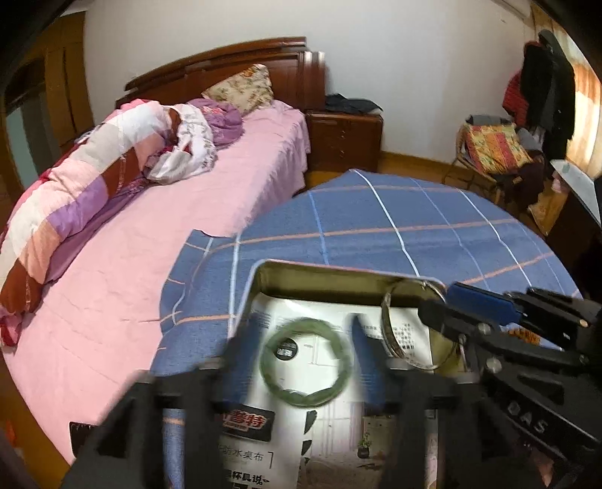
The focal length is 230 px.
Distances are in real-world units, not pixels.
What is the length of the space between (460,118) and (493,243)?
2072 mm

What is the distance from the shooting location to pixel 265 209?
0.694 meters

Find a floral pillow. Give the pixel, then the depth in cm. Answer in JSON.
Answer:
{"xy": [240, 87], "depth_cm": 120.8}

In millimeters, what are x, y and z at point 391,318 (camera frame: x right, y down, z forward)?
(76, 50, 184)

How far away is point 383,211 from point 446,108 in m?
2.049

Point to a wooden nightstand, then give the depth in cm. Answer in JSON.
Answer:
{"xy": [342, 138], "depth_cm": 145.2}

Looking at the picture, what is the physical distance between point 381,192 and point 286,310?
0.229 meters

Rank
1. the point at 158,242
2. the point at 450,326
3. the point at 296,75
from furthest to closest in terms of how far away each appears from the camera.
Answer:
the point at 296,75 → the point at 158,242 → the point at 450,326

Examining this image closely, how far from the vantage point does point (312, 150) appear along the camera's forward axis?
153.7 centimetres

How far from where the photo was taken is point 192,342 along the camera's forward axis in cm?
16.7

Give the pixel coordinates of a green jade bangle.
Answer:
[305, 361]

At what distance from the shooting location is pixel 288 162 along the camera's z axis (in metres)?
0.962

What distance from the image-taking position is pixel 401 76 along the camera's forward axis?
131.3 centimetres

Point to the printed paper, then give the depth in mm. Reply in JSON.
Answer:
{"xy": [331, 424], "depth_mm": 128}

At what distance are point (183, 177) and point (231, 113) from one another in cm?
48.9

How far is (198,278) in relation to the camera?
22.2cm

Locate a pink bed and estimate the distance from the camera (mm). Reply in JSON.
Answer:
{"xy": [151, 244], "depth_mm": 476}

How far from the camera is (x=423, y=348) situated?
16.5 centimetres

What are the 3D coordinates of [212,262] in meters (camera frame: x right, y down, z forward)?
(-0.095, 0.003, 0.230)

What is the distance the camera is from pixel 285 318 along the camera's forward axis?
0.609ft

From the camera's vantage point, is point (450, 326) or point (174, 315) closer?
point (450, 326)

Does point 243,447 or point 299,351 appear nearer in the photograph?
point 243,447

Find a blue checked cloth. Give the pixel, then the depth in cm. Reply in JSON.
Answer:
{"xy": [376, 225], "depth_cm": 26.8}
